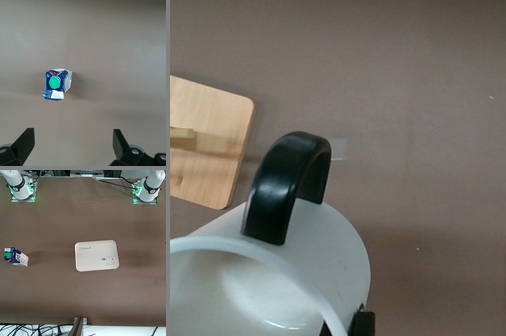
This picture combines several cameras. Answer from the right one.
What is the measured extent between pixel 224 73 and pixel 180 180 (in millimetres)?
160

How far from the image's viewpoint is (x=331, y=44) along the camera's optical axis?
0.540 metres

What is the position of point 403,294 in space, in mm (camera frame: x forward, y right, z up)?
(521, 90, -172)

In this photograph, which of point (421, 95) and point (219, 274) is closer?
point (219, 274)

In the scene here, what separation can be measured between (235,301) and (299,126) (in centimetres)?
36.0

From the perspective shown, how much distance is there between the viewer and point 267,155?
144 mm

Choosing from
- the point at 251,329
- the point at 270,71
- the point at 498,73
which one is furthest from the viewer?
the point at 270,71

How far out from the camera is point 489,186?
1.661 ft

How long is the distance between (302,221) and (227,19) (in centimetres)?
47.9

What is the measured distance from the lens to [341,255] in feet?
0.521

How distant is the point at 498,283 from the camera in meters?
0.502

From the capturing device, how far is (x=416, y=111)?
20.55 inches

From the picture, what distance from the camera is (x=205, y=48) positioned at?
1.857 ft

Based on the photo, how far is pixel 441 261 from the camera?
51.4 centimetres

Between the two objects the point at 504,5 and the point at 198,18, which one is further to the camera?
the point at 198,18

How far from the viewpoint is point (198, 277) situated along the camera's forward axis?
0.190 meters

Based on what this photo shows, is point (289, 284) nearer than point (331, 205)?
Yes

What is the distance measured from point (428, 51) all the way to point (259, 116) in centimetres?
24.7

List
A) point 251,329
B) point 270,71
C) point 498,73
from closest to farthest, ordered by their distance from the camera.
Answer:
point 251,329 < point 498,73 < point 270,71

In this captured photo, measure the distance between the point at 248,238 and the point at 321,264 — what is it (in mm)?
28

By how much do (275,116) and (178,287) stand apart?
15.45 inches

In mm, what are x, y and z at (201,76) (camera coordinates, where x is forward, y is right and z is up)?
(566, -187, 126)

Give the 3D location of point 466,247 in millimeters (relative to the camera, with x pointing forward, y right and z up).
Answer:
(509, 173, -108)
